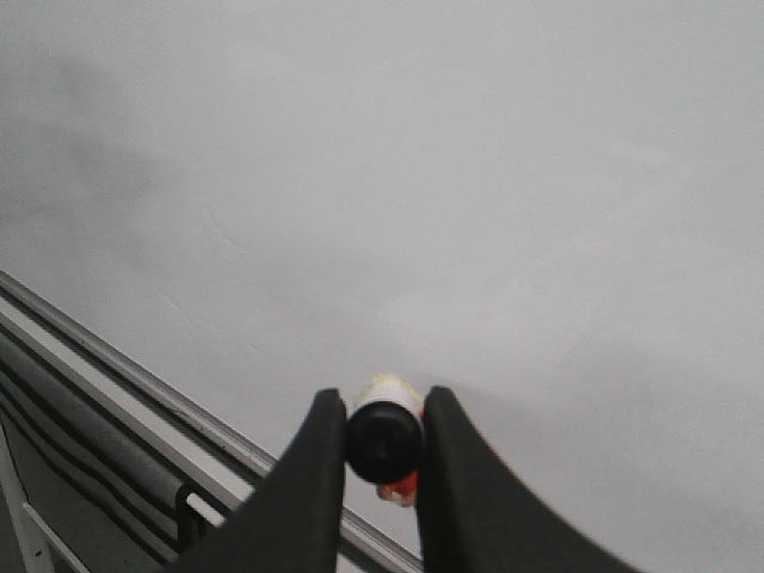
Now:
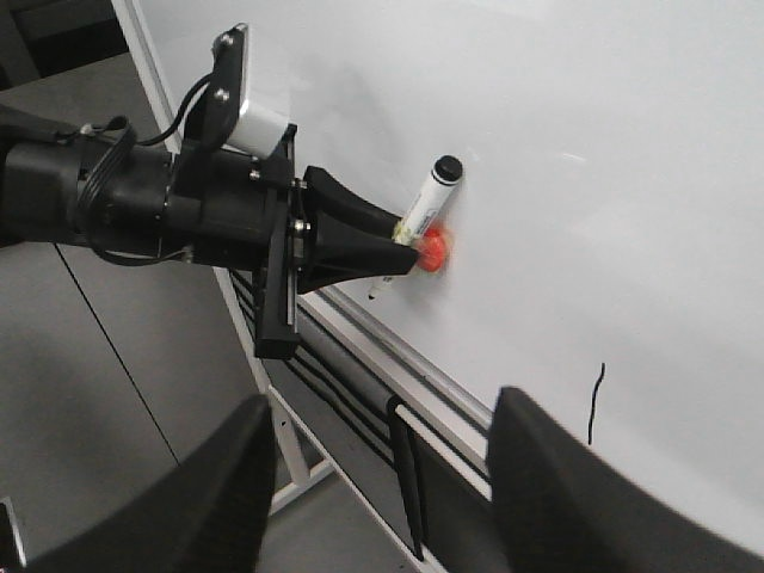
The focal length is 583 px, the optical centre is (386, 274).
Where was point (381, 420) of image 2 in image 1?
[168, 517]
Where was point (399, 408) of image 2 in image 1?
[190, 498]
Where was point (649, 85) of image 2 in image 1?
[452, 112]
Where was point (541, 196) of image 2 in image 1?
[356, 224]
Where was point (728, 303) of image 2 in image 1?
[520, 314]
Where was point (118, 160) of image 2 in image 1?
moved
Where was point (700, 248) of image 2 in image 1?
[495, 263]
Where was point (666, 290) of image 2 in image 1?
[468, 308]
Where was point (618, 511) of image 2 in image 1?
on the gripper
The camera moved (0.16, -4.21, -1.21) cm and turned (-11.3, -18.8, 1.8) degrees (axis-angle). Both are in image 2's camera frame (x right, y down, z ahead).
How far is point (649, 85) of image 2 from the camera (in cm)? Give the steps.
In image 1: (452, 112)
Lens distortion: small
Corrected for the turn = (452, 112) rotated by (11.3, 18.8, -1.8) degrees = (669, -52)
Disparity in y = -52 - 85 = -137 px
Pixels from centre = -52 - 274 = -326 px
Depth = (focal length × move down - pixels from centre × move ahead) / disparity = (583 × (-4.21) - (-326) × (-1.21)) / (-137) = (-2454.43 - 394.46) / (-137) = -2848.89 / (-137) = 20.8 cm
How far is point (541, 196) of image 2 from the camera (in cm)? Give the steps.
In image 1: (356, 224)
Lens distortion: small
Corrected for the turn = (356, 224) rotated by (11.3, 18.8, -1.8) degrees = (551, 97)
Disparity in y = 97 - 196 = -99 px
Pixels from centre = 97 - 274 = -177 px
Depth = (focal length × move down - pixels from centre × move ahead) / disparity = (583 × (-4.21) - (-177) × (-1.21)) / (-99) = (-2454.43 - 214.17) / (-99) = -2668.6 / (-99) = 27.0 cm
